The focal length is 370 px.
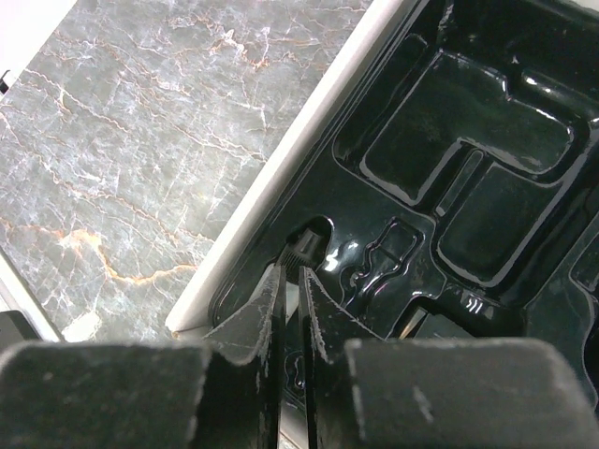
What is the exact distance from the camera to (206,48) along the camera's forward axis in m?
0.242

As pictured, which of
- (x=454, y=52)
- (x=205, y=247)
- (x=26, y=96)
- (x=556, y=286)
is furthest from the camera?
(x=26, y=96)

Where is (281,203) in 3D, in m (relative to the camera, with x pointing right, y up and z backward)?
(-0.007, 0.010, -0.159)

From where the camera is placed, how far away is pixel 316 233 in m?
0.155

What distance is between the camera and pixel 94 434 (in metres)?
0.029

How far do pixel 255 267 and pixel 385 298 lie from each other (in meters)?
0.056

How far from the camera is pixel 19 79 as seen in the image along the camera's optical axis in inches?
11.17

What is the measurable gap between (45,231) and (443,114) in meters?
0.274

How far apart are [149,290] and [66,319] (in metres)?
0.069

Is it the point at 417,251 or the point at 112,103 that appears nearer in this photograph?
the point at 417,251

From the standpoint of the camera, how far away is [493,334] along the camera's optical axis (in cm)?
14.0

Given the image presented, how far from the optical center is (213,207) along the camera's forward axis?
0.755 feet

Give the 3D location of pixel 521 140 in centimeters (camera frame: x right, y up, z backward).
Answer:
(10.6, 4.0, -17.1)

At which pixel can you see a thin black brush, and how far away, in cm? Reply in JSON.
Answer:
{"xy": [306, 247], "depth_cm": 15.5}

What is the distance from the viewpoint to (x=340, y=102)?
154 millimetres

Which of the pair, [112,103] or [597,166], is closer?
[597,166]

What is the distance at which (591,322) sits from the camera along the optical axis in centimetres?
13.1

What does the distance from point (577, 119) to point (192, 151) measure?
208 millimetres
